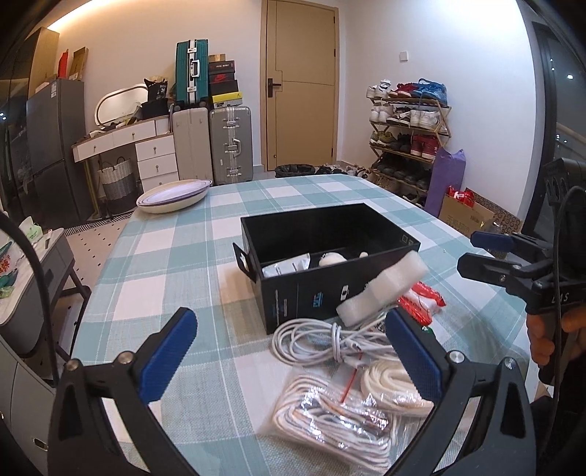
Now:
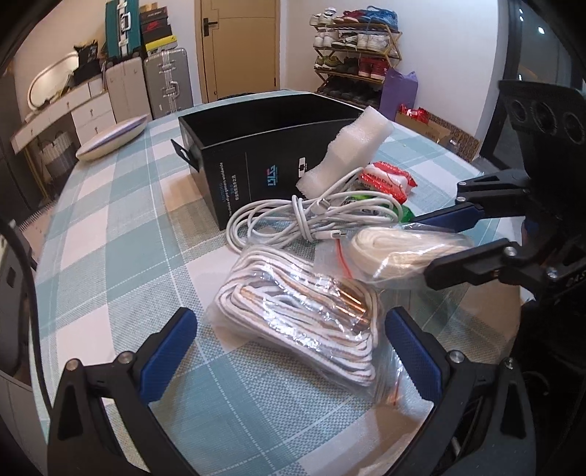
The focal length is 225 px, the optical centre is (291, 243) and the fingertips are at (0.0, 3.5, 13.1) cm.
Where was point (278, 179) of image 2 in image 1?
[322, 302]
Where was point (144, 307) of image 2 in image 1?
[192, 383]
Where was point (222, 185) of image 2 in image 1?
[275, 305]
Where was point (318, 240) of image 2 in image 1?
[345, 363]
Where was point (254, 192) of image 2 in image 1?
[300, 310]
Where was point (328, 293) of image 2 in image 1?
[361, 413]
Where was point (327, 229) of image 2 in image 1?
[354, 359]
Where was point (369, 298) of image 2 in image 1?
[391, 415]
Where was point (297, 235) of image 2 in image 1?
[330, 357]
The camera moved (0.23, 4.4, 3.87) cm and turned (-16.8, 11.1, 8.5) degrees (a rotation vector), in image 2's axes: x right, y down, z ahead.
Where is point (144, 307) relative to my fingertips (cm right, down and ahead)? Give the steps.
Same point in image 1: (192, 383)
Lens distortion: too large to triangulate
Estimated depth ≈ 13.0 cm
Right of the camera ≈ -10.5 cm
Down from the camera ≈ 4.5 cm
Offset = (right, down, depth) - fingertips = (-10.5, 4.5, 13.0) - (0.0, 3.5, 13.1) = (-10.5, 1.0, -0.1) cm
Would closing now pinch that exact spot? no
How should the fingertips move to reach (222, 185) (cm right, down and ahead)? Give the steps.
Same point in image 1: (275, 305)
Lens distortion: too large to triangulate
Estimated depth ≈ 15.3 cm
Right of the camera ≈ -5.0 cm
Down from the camera ≈ -4.2 cm
Offset = (right, down, depth) - fingertips = (-5.0, -4.2, 15.3) - (0.0, 3.5, 13.1) = (-5.0, -7.7, 2.2) cm
Would closing now pinch that exact spot? no
